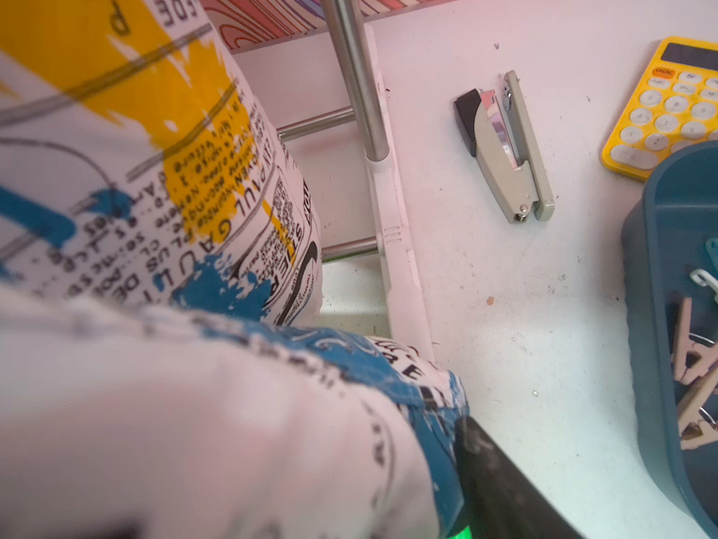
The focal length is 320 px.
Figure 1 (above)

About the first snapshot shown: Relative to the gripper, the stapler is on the right.
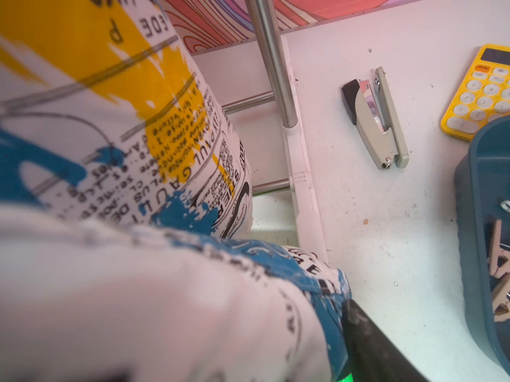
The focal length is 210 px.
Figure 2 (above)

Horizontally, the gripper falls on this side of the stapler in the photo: left
